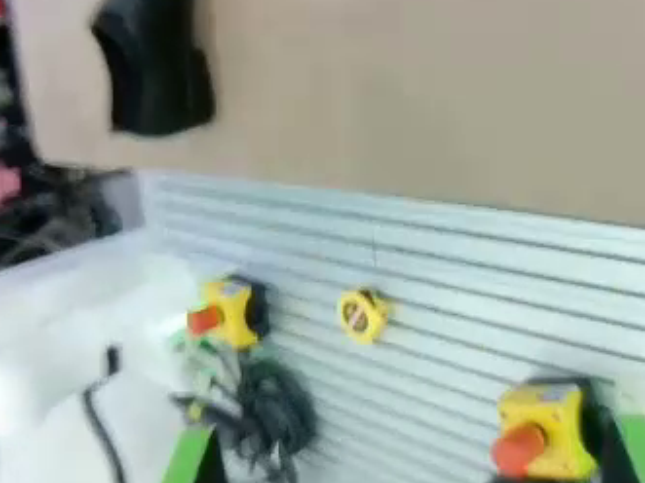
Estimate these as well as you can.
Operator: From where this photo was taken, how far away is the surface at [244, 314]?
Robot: About 929 millimeters.
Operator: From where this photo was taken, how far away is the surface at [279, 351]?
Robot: About 970 millimeters.
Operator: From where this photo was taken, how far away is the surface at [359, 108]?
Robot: About 533 millimeters.
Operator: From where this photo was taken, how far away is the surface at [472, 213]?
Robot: About 652 millimeters.
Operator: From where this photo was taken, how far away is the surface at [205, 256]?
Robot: About 1033 millimeters.
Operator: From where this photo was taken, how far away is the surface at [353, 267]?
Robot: About 805 millimeters.
